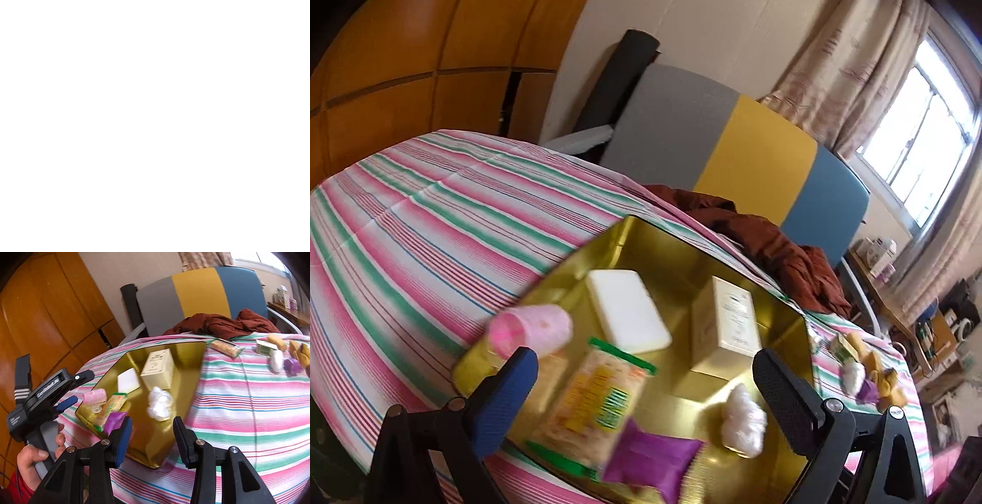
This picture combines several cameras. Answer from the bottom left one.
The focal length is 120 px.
teleop here, will the cotton ball @ [160, 404] fit between the pads at 2.2 cm open?
=> no
From the camera's point of view, is the purple sachet @ [114, 421] or the cream box @ [158, 369] farther away?
=> cream box
I need to know which of the gold tin @ [151, 434] and the cracker packet @ [114, 405] is farther from the camera.
=> cracker packet
How long is the cotton ball @ [160, 404] physically? Use centimetres. Leave out the unit.
=> 5.8
I need the actual distance from the gold tin @ [151, 434] to the cream box @ [158, 369], not the on-screen one. Use centimetres. Leave out the unit.
=> 13.0
How far off is the striped bench @ [242, 407] from the white block @ [128, 381]? Use centimetres. Leave out the unit.
=> 28.0
